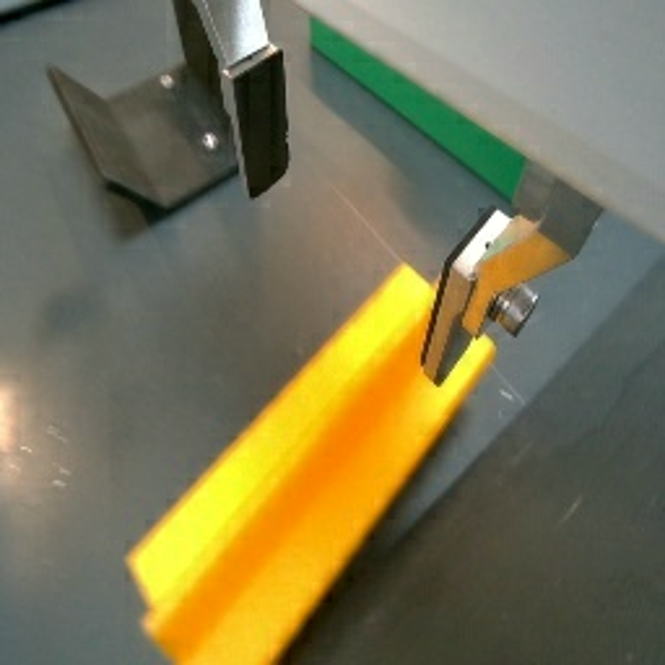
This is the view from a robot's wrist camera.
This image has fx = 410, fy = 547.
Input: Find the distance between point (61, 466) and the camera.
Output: About 19.1 centimetres.
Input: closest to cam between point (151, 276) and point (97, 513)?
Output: Point (97, 513).
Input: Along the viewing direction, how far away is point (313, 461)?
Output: Approximately 14.3 centimetres.
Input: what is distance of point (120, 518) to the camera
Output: Estimated at 18.0 centimetres.
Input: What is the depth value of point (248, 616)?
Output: That's 13.2 centimetres.
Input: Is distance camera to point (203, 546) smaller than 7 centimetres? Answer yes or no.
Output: No.
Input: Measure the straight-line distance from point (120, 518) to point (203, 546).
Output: I get 6.4 centimetres.
